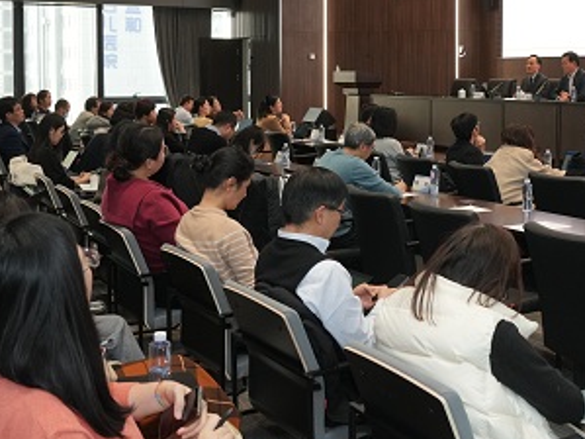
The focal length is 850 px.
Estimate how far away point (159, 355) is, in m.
2.396
